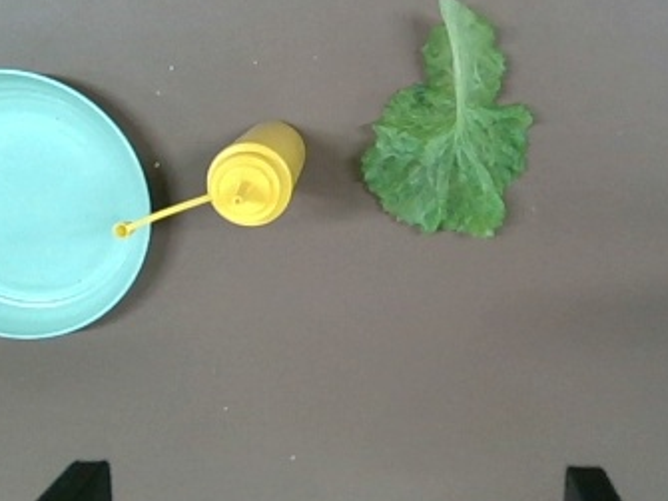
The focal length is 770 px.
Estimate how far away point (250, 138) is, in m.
0.452
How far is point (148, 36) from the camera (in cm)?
55.1
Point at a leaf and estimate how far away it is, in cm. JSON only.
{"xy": [445, 154], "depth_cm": 55.0}
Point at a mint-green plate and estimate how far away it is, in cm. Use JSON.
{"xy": [6, 178], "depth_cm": 56.8}
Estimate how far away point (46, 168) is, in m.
0.566
